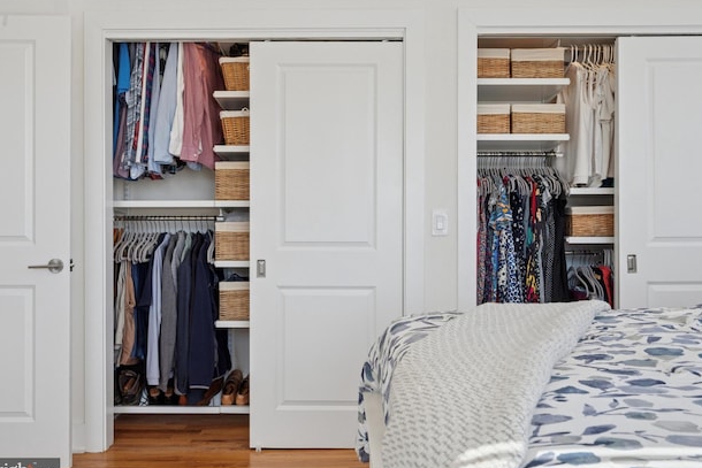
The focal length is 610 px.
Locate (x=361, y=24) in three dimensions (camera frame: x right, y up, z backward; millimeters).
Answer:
(49, 950, -2759)

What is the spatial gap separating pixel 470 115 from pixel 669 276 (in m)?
1.18

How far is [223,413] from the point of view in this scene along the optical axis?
130 inches

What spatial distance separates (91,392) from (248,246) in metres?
0.98

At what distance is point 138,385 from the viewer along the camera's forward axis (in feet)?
10.6

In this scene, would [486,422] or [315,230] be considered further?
[315,230]

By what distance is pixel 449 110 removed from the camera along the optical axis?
9.16ft

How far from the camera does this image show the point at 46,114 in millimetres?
2634

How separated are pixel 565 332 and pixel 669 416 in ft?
1.22

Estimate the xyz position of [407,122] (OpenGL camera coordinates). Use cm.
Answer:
(26, 51, -278)

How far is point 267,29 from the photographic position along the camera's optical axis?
9.09ft

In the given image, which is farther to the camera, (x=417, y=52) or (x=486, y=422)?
(x=417, y=52)

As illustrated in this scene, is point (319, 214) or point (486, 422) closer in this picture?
point (486, 422)

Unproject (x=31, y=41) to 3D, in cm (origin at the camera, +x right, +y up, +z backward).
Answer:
(-139, 84, -264)

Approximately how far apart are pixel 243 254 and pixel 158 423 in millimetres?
1077

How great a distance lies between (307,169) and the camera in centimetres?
282

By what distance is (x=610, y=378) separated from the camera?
1.08 meters

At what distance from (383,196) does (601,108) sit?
1.21 metres

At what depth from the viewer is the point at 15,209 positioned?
8.67 feet

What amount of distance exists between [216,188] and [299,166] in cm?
48

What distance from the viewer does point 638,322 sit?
1.59 metres
